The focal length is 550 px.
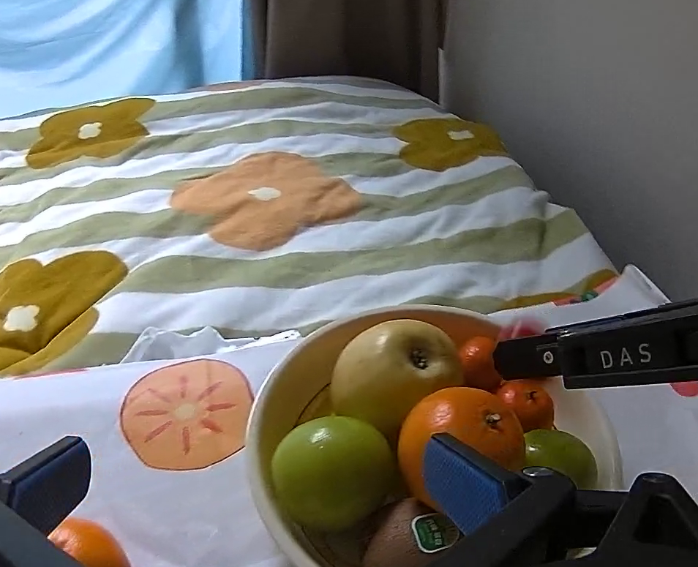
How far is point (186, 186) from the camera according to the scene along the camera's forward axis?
86.0cm

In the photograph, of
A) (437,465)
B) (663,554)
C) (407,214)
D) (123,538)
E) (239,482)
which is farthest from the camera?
(407,214)

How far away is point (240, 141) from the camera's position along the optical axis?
0.989 metres

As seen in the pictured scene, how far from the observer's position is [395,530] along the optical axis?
21.6 cm

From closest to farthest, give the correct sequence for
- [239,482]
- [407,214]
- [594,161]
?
[239,482], [407,214], [594,161]

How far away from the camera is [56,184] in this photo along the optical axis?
0.872 m

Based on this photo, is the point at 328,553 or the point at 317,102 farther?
the point at 317,102

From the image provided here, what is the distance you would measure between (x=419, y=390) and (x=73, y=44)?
57.07 inches

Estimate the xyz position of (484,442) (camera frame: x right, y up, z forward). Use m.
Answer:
(0.057, -0.064, 0.212)

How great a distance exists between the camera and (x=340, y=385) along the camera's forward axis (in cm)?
27.2

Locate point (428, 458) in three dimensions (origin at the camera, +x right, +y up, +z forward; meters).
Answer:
(0.022, -0.045, 0.137)

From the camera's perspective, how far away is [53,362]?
0.535m

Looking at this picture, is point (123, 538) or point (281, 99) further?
point (281, 99)

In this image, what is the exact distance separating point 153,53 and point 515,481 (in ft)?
5.076

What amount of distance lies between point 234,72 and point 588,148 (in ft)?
3.315

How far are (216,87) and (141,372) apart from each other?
1.029m

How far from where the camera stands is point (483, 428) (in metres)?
0.216

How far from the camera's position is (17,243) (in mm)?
732

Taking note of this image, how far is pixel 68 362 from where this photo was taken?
21.09 inches

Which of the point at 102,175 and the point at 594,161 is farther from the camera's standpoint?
the point at 594,161

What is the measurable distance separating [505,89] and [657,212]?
0.497 meters

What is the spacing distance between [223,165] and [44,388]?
2.191 ft

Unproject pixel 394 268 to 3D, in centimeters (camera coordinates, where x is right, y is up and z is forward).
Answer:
(6.1, 2.1, 72.8)
